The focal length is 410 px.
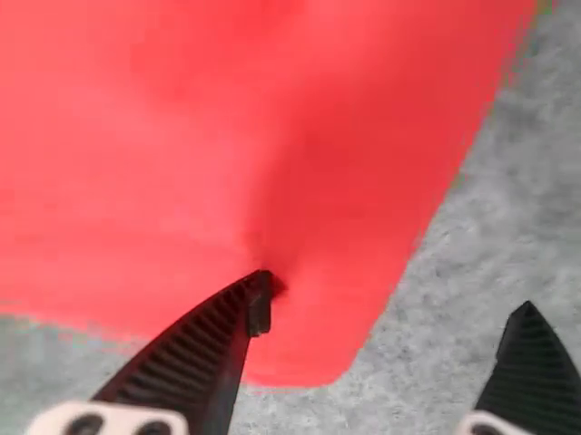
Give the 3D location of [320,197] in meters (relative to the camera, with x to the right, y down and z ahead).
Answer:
(0.007, -0.007, 0.134)

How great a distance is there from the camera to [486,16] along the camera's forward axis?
10.5cm

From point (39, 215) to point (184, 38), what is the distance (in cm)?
8.0

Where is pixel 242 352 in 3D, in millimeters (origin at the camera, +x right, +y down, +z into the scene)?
(-16, 37, 113)

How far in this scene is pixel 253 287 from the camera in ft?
0.41

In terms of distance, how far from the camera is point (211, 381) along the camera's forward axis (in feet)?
0.29

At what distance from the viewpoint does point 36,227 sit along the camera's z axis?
0.463 ft

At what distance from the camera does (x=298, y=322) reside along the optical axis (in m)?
0.17

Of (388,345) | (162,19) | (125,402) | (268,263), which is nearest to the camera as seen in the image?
(125,402)

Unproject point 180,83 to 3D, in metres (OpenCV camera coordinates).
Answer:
(-0.033, -0.038, 0.116)

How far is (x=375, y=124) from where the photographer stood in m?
0.12

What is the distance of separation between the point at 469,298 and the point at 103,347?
151mm

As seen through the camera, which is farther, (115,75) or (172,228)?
(172,228)

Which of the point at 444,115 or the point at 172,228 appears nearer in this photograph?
the point at 444,115

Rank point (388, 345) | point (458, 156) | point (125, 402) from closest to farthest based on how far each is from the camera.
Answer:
point (125, 402) < point (458, 156) < point (388, 345)

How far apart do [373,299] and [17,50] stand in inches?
5.48

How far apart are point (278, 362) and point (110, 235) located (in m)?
0.09

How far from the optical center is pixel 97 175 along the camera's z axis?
131mm

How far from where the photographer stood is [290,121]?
12.0 cm

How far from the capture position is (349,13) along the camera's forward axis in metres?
0.10

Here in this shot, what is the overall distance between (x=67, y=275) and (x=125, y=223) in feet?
0.11

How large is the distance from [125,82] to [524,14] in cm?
10.8
